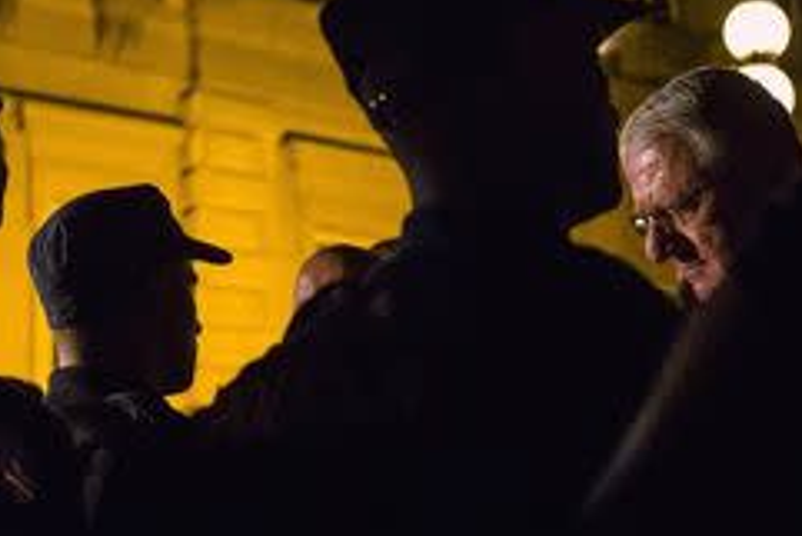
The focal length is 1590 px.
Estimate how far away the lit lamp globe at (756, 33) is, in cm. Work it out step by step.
Edges: (721, 29), (792, 29)
Actual size ≈ 33.4 cm
Size in pixels = 792 − 721 = 71 px
Distance from the camera = focal length × actual size ÷ size in pixels = 1590 × 33.4 ÷ 71 = 748.0 cm
